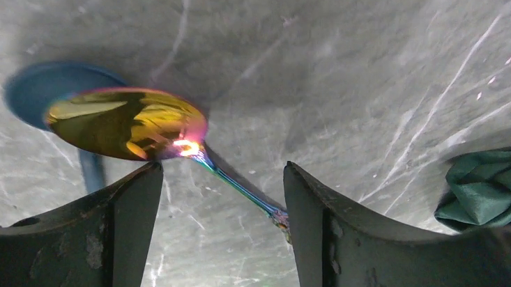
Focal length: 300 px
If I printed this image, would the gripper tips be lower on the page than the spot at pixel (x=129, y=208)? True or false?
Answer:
false
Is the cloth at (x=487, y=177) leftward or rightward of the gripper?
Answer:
right
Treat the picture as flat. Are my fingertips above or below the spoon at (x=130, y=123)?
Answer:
below
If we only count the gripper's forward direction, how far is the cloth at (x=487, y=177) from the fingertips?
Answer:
0.3 inches
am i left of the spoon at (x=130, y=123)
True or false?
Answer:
false
